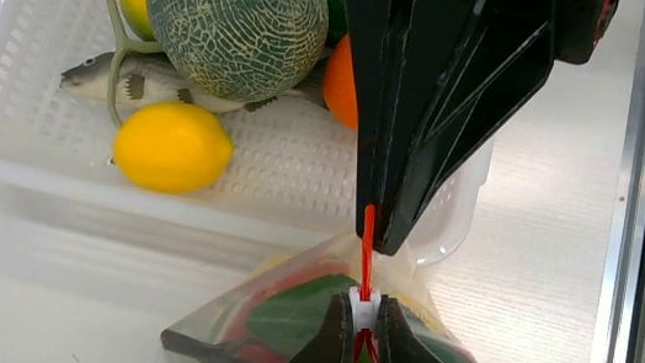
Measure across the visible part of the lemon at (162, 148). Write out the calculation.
Real size ≈ 8.3 cm
Opposite edges: (113, 148), (233, 148)
Apparent size = 233 - 113 = 120 px
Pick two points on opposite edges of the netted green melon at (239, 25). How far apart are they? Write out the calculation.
Real size ≈ 11.0 cm
Opposite edges: (153, 25), (326, 25)
Apparent size = 326 - 153 = 173 px
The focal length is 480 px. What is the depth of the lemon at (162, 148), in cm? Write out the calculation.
Depth = focal length * real size / apparent size = 480 * 8.3 / 120 = 33.2 cm
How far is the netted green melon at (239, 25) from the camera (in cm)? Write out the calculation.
Depth = focal length * real size / apparent size = 480 * 11.0 / 173 = 30.5 cm
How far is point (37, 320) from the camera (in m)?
0.378
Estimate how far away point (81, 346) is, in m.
0.374
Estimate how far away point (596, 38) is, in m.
0.143
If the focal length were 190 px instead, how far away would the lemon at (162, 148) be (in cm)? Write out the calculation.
Depth = focal length * real size / apparent size = 190 * 8.3 / 120 = 13.1 cm
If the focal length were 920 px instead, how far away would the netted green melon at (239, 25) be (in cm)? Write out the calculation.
Depth = focal length * real size / apparent size = 920 * 11.0 / 173 = 58.5 cm
